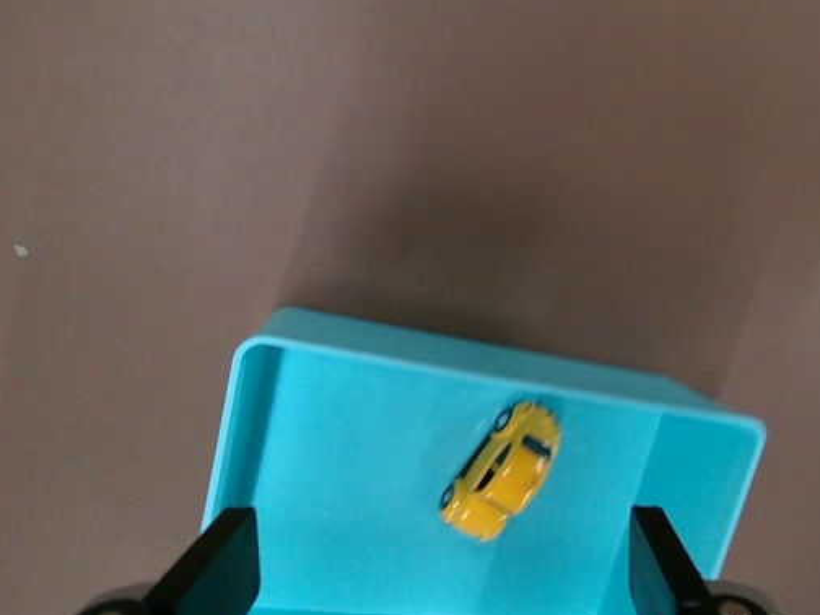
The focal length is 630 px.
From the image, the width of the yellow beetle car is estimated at forty-nine millimetres.
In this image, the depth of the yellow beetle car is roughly four hundred twenty-five millimetres.
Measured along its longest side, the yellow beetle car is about one hundred three millimetres.
